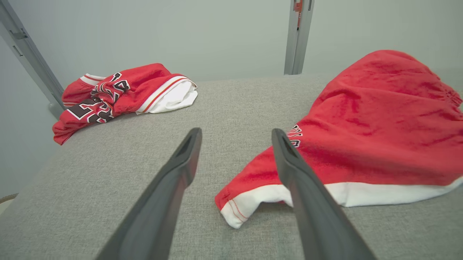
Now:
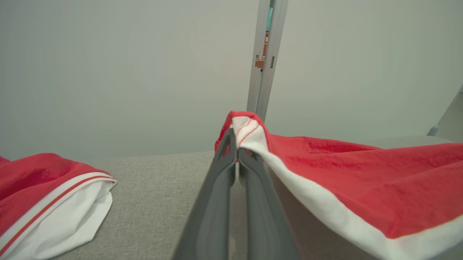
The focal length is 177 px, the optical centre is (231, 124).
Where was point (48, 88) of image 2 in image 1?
[134, 44]
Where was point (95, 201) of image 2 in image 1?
[188, 91]
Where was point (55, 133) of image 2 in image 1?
hidden
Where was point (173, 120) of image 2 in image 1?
[223, 66]
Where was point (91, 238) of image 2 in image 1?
[191, 104]
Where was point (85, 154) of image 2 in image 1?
hidden
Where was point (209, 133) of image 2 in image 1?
[253, 77]
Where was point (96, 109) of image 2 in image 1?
[167, 59]
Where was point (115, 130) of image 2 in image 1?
hidden
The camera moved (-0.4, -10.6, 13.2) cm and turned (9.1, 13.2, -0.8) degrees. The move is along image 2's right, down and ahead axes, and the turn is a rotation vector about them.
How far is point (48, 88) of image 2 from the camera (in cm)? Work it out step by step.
In image 1: (134, 44)
Lens distortion: too large to triangulate
Depth ≈ 45.5 cm
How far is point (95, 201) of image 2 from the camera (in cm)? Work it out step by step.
In image 1: (188, 91)
Lens distortion: small
With the camera's turn undone = (188, 91) rotated by (-9.1, -13.2, 0.8) degrees = (143, 117)
Shift in y = 117 - 201 = -84 px
Pixels from centre = 117 - 124 = -7 px
Depth = (focal length * move down - pixels from centre * move ahead) / shift = (177 * (-10.6) - (-7) * 13.2) / (-84) = (-1876.2 - (-92.4)) / (-84) = -1783.8 / (-84) = 21.2 cm
